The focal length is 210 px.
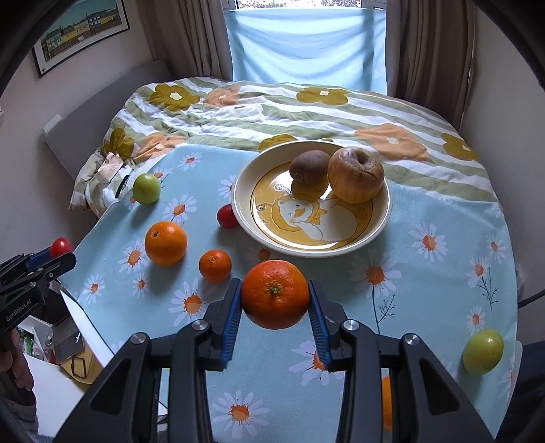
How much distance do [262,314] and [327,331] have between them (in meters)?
0.037

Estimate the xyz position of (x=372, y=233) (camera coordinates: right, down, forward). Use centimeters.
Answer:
(10.3, 0.1, 19.9)

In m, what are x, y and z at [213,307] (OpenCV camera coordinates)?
(-0.027, 0.035, 0.090)

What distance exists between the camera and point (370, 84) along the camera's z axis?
3.520 ft

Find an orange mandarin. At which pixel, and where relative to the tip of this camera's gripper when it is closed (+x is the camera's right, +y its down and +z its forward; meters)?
(275, 296), offset (0.000, -0.005, -0.029)

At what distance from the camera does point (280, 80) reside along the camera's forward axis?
1.246 metres

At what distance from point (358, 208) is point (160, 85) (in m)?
1.356

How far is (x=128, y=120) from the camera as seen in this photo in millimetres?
813

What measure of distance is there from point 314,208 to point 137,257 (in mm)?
265

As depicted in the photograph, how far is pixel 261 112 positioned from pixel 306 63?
0.741m

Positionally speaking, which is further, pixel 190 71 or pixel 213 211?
pixel 190 71

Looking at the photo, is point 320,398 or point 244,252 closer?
point 320,398

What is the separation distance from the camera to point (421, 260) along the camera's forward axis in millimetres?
208

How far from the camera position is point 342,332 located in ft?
0.238

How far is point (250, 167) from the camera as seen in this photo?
11.24 inches

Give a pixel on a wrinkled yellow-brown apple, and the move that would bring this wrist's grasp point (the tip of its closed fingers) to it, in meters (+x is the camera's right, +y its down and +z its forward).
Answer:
[356,179], offset (0.090, -0.094, 0.081)

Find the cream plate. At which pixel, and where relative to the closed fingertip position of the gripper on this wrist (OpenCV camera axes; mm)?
[381,222], offset (117, -48, 78)

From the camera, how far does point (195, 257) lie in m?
0.251

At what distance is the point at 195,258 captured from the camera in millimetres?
251

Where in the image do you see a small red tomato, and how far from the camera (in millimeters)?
[226, 216], 254 millimeters

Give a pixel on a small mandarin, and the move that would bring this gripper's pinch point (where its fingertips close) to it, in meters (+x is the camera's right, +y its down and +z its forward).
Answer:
(215, 266), offset (-0.061, -0.002, 0.081)

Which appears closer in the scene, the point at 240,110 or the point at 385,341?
the point at 385,341

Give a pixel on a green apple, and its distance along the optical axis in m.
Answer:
(146, 188), 0.294 m
